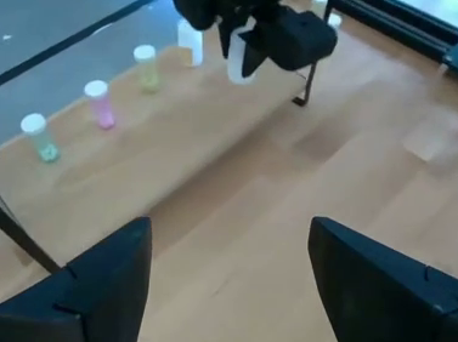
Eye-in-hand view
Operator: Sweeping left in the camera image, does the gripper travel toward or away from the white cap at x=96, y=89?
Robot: Toward.
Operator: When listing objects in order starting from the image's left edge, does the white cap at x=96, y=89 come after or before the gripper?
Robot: Before.
